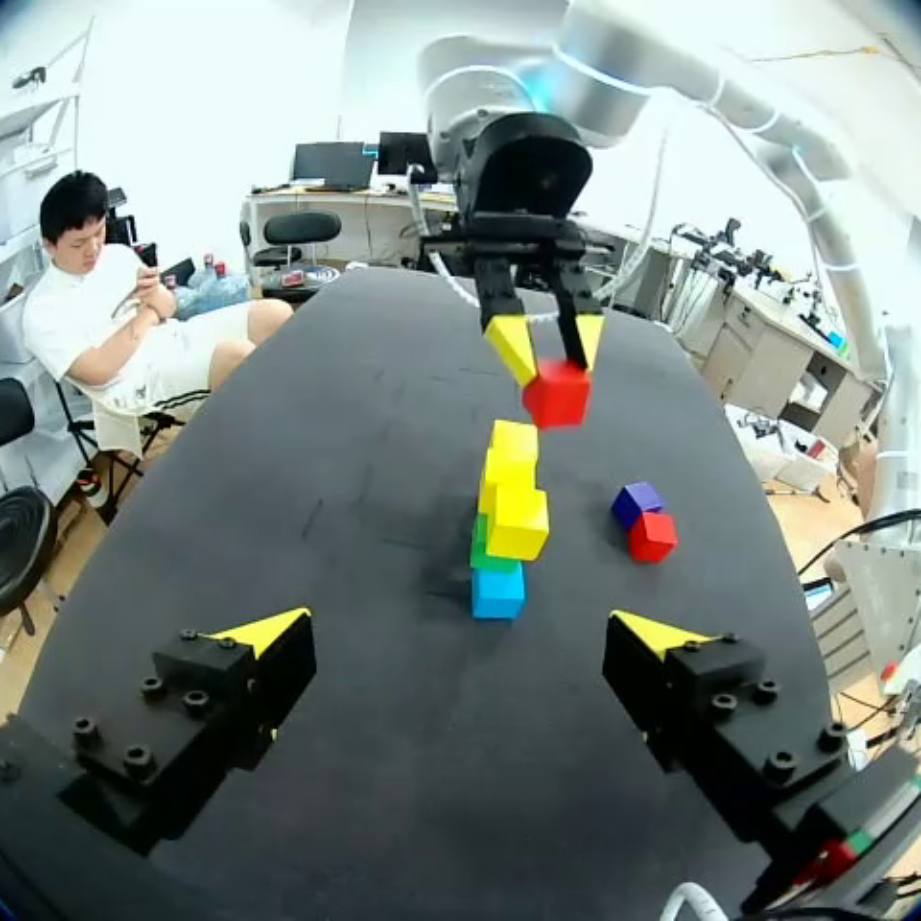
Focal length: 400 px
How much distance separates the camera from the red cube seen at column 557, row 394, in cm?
22.1cm from the camera.
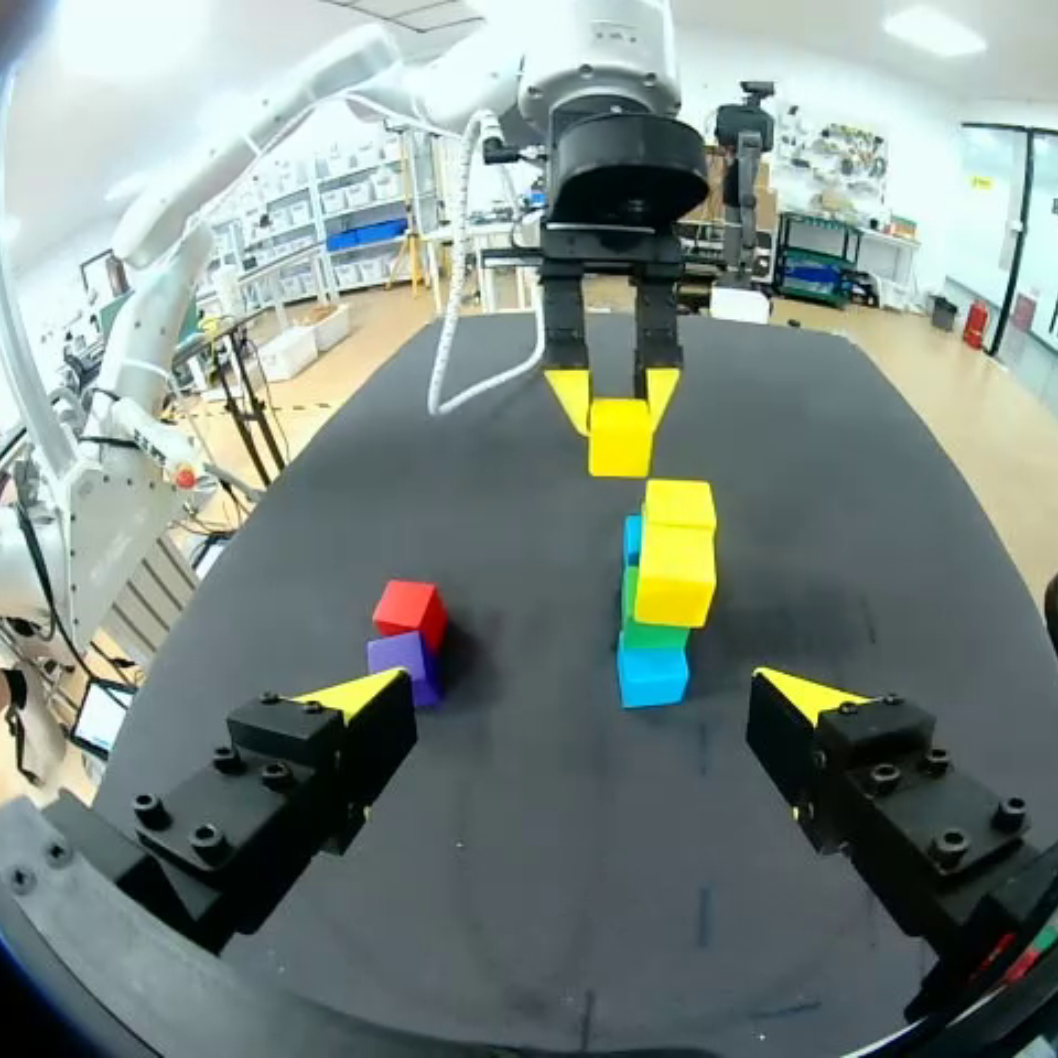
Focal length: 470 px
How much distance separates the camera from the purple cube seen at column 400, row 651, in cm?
21.4cm from the camera.
